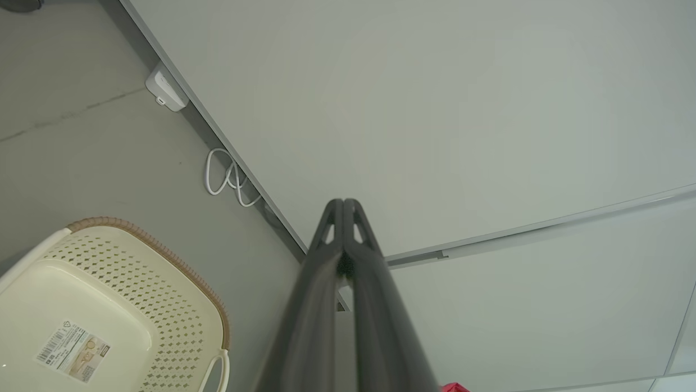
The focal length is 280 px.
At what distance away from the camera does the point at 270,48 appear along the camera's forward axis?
1.855ft

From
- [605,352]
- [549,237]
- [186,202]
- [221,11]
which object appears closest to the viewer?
[221,11]

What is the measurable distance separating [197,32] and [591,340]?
166.3 centimetres

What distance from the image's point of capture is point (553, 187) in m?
0.70

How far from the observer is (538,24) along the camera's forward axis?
493 millimetres

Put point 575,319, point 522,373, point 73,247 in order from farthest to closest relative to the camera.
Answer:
point 522,373
point 575,319
point 73,247

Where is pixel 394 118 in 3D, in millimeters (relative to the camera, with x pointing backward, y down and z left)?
(-633, -181, -108)

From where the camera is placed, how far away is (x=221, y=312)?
458 mm

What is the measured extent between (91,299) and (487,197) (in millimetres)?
854

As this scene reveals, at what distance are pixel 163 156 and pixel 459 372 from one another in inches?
59.65

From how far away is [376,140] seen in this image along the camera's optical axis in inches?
26.40

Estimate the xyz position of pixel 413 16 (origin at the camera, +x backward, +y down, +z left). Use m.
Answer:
(-0.507, -0.343, -0.126)

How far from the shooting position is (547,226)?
0.78m

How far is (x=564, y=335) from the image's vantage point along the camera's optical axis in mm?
1057

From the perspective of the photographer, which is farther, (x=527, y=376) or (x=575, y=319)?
(x=527, y=376)

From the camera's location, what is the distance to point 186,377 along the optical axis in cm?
42.1

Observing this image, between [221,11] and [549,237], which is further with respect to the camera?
[549,237]

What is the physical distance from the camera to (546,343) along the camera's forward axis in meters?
1.10

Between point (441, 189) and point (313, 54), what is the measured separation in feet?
1.52

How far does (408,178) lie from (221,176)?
0.51 meters

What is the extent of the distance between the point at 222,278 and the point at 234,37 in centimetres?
54.7

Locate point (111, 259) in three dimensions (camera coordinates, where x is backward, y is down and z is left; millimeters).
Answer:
(-396, 93, 344)

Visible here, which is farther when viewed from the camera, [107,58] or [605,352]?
[605,352]
